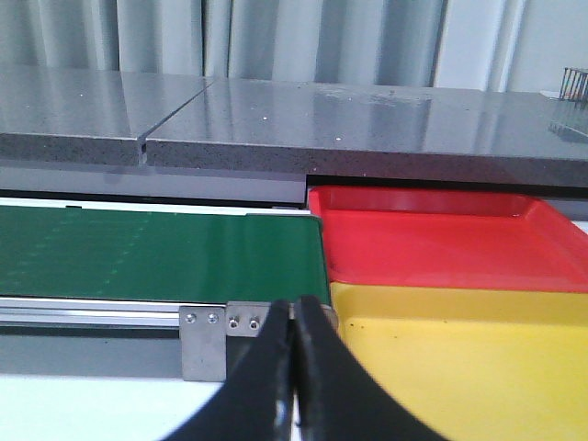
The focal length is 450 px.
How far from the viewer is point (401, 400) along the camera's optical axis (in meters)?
0.335

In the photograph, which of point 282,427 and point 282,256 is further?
point 282,256

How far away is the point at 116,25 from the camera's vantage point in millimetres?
1159

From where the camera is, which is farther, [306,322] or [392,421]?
[306,322]

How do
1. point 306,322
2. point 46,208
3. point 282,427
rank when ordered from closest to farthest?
point 282,427 → point 306,322 → point 46,208

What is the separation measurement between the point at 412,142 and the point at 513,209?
16.8cm

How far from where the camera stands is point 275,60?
47.47 inches

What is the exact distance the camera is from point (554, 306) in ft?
1.379

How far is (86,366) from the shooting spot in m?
0.358

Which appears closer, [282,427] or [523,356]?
[282,427]

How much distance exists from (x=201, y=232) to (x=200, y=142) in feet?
0.713

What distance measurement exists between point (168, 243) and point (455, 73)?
100.4cm

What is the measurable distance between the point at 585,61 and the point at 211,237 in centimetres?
113.8

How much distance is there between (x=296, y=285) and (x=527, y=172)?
1.376 ft

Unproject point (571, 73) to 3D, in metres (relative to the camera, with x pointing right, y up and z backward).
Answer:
(0.650, 0.317, -1.057)

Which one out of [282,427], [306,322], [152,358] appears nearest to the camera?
[282,427]

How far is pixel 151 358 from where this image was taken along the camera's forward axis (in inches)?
14.51

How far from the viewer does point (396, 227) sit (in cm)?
60.3

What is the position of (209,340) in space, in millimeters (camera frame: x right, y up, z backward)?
(-60, -96, -333)

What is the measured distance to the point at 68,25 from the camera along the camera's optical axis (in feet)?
3.811

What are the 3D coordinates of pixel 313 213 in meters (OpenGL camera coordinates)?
(0.028, -0.005, -0.568)

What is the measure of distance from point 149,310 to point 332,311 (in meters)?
0.131

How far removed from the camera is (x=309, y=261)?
1.252 feet
